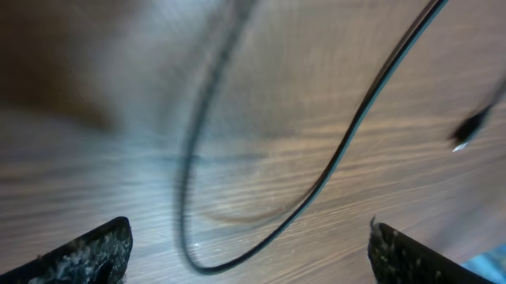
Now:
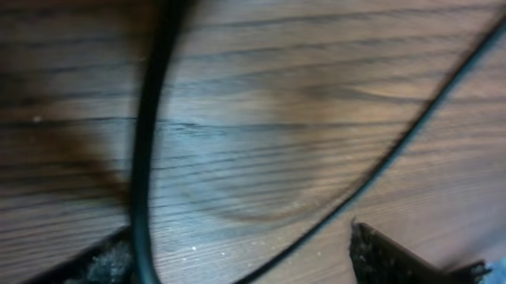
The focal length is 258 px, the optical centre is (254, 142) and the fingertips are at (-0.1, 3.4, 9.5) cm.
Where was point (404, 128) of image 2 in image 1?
[335, 151]
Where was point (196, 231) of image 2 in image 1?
[198, 230]
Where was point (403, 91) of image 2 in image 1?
[328, 129]
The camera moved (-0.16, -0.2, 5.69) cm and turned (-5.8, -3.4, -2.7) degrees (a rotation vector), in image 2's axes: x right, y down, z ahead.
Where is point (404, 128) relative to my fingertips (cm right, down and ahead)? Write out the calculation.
In image 1: (335, 151)
Lens distortion: small
Corrected for the turn = (335, 151) rotated by (5.8, 3.4, 2.7) degrees = (352, 129)
Disparity in x = 352 - 404 = -52 px
Pixels from centre = 352 - 254 = 98 px
Depth = (focal length × move right - pixels from centre × move ahead) / disparity = (258 × (-0.16) - 98 × 5.69) / (-52) = (-41.28 - 557.62) / (-52) = -598.9 / (-52) = 11.5 cm
Right of the camera = (x - centre x) × depth / focal length = (404 - 254) × 11.5 / 258 = 6.7 cm
Down from the camera = (y - centre y) × depth / focal length = (128 - 142) × 11.5 / 258 = -0.6 cm
From the fingertips = (right, down, depth) - fingertips = (6.7, -0.6, 11.5) - (-0.1, 3.4, 9.5) = (6.8, -4.0, 2.0) cm
Is that point where the fingertips would close? no
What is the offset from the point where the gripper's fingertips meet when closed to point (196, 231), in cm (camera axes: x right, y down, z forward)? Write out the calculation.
In image 1: (198, 230)
Lens distortion: small
Corrected for the turn = (198, 230) rotated by (5.8, 3.4, 2.7) degrees = (212, 199)
Disparity in y = 199 - 231 = -32 px
Pixels from centre = 199 - 142 = 57 px
Depth = (focal length × move down - pixels from centre × move ahead) / disparity = (258 × (-0.2) - 57 × 5.69) / (-32) = (-51.6 - 324.33) / (-32) = -375.93 / (-32) = 11.7 cm
Right of the camera = (x - centre x) × depth / focal length = (196 - 254) × 11.7 / 258 = -2.6 cm
Down from the camera = (y - centre y) × depth / focal length = (231 - 142) × 11.7 / 258 = 4.0 cm
From the fingertips = (right, down, depth) - fingertips = (-2.6, 4.0, 11.7) - (-0.1, 3.4, 9.5) = (-2.5, 0.6, 2.2) cm
Is that point where the fingertips would close? no
